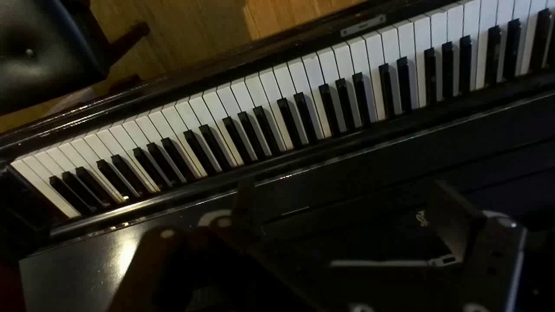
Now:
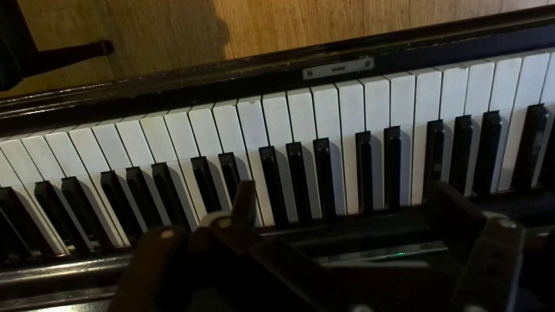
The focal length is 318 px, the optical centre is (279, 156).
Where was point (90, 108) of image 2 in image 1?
[210, 80]
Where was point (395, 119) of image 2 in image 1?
[403, 52]
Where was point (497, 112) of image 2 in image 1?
[468, 36]
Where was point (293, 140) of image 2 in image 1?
[339, 77]
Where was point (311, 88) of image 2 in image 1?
[347, 42]
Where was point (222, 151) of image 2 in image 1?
[295, 92]
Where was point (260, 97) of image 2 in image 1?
[315, 53]
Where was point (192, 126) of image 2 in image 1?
[276, 79]
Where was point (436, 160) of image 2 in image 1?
[432, 74]
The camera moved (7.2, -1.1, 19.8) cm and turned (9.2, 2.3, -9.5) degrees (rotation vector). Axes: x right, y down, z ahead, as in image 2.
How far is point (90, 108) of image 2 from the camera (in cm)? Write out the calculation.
In image 1: (210, 80)
Lens distortion: small
Without the rotation = (210, 80) rotated by (-9.2, -2.3, 9.5) degrees = (208, 121)
Disparity in x = 208 - 90 = 118 px
Pixels from centre = 208 - 279 = -71 px
Depth = (focal length × move right - pixels from centre × move ahead) / disparity = (318 × 7.2 - (-71) × 19.8) / 118 = (2289.6 - (-1405.8)) / 118 = 3695.4 / 118 = 31.3 cm
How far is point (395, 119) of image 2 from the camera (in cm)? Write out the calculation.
In image 1: (403, 52)
Lens distortion: small
Without the rotation = (403, 52) rotated by (-9.2, -2.3, 9.5) degrees = (395, 127)
Disparity in y = 127 - 119 = 8 px, too small to triangulate
Estimated depth ≈ 30.5 cm
